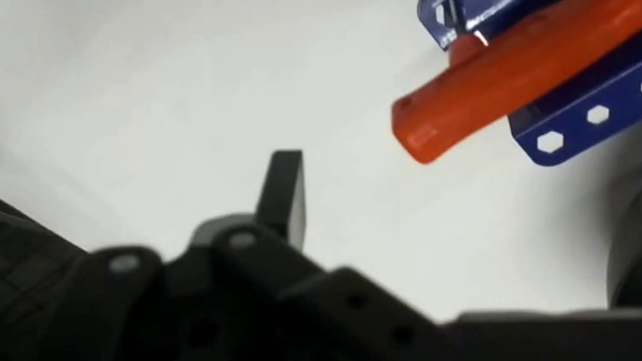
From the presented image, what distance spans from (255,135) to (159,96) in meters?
0.054

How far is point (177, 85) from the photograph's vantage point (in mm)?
331

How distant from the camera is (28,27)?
325mm

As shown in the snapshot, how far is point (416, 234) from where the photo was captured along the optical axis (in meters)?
0.361

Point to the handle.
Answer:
(525, 73)

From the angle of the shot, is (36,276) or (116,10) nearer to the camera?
(116,10)

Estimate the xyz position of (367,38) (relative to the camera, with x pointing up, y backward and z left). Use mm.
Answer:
(69, -297, -23)

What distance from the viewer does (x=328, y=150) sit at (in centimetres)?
33.8

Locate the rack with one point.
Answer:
(625, 97)

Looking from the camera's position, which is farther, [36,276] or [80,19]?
[36,276]

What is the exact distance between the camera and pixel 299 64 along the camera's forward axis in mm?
312

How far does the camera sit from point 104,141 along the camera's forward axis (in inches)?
14.12

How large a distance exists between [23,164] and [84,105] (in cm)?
6.2

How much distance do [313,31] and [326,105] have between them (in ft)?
0.133

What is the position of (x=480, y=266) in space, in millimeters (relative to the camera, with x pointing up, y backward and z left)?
(-52, -368, -97)

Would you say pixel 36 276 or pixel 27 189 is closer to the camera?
pixel 27 189

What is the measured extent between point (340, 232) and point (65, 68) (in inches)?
6.87

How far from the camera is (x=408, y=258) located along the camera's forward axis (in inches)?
14.68

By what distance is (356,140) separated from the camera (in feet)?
1.088
